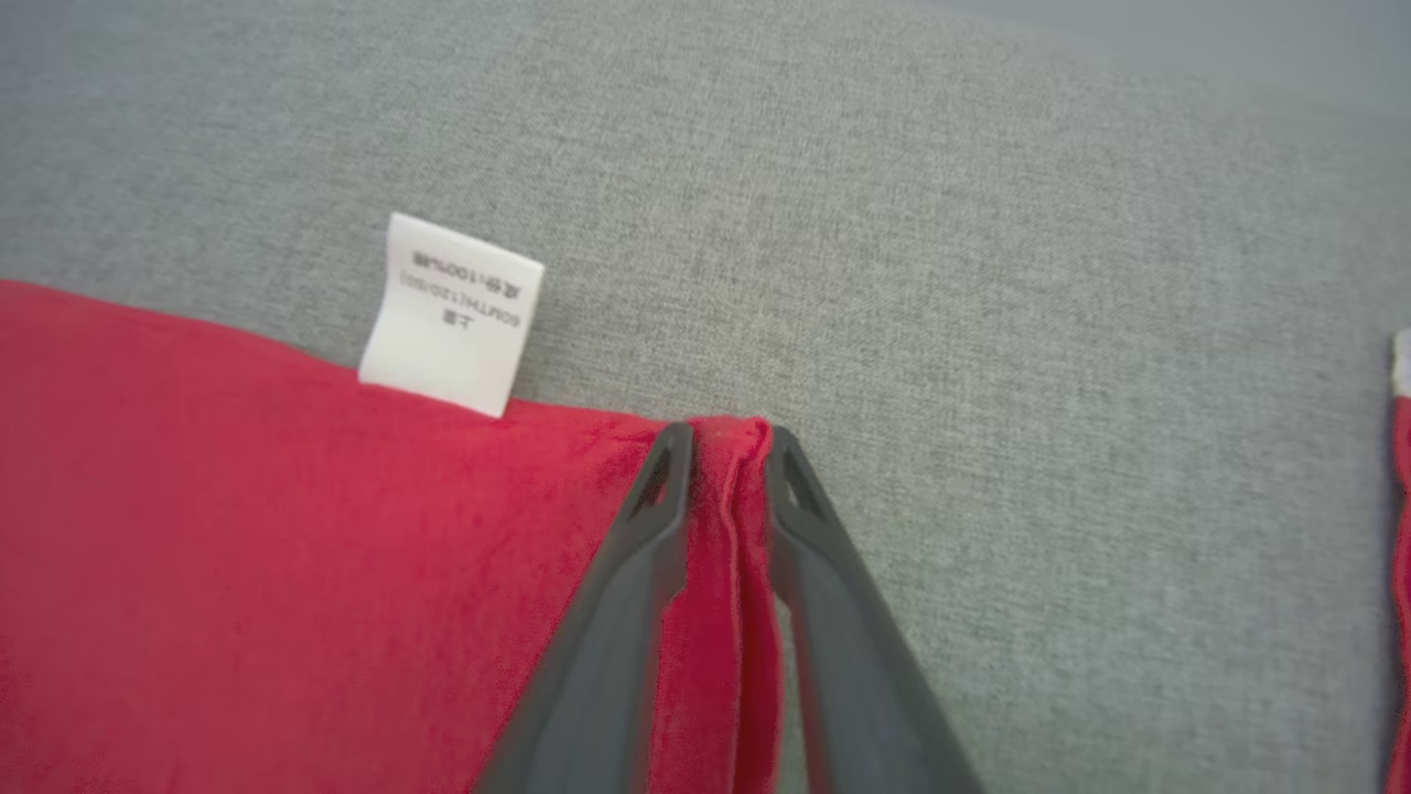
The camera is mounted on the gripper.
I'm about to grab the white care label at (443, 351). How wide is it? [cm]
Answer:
About 2.6 cm.
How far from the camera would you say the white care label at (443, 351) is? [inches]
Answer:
About 3.9 in.
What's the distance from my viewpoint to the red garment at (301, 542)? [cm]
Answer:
About 9.5 cm.
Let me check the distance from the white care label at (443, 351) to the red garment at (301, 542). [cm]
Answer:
About 4.2 cm.
